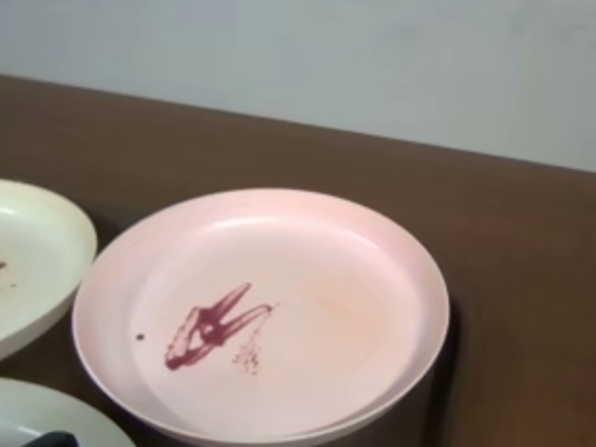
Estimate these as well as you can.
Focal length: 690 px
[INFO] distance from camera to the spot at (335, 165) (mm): 575
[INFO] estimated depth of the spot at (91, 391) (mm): 342
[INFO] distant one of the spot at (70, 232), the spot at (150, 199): spot at (150, 199)
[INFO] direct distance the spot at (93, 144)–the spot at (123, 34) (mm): 130
